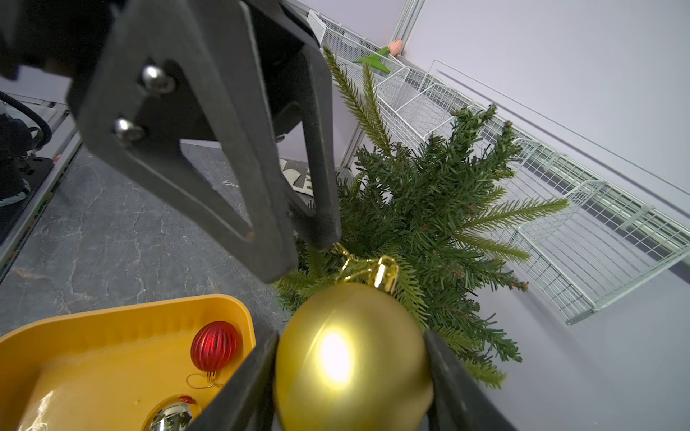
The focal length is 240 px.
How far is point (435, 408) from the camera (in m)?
0.076
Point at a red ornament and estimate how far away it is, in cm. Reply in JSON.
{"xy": [215, 345], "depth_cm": 31.1}
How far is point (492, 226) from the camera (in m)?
0.240
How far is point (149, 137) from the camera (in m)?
0.077
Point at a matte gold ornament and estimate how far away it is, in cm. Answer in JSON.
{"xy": [352, 358], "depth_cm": 6.9}
